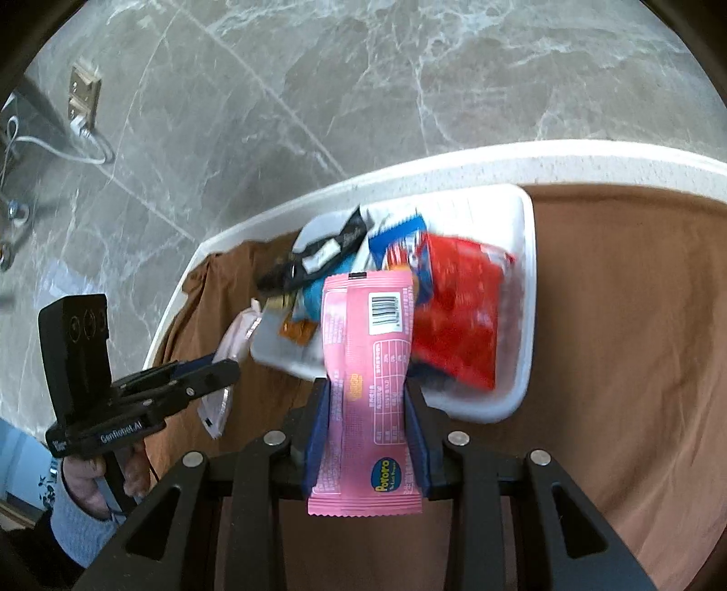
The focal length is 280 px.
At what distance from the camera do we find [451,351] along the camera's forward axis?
0.549 feet

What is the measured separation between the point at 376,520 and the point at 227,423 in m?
0.231

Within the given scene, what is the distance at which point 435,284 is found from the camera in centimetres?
19.0

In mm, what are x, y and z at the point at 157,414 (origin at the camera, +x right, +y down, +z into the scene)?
(-120, 58, 121)

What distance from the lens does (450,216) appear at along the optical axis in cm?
25.4

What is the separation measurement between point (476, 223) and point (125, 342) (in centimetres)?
66.2

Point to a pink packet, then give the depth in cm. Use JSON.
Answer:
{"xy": [368, 364], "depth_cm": 12.1}

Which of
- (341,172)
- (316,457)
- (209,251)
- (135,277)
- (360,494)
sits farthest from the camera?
(209,251)

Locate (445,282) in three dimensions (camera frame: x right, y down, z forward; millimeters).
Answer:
(55, -22, 184)

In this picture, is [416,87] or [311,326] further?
[311,326]

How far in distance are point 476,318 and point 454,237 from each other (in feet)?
0.247

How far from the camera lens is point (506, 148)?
19.1 centimetres

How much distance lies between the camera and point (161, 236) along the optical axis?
0.486 m

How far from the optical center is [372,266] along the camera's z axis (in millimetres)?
239

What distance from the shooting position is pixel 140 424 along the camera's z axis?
10.9 centimetres

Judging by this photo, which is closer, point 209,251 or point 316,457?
point 316,457

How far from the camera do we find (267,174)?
316 mm

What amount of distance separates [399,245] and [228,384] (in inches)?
6.56
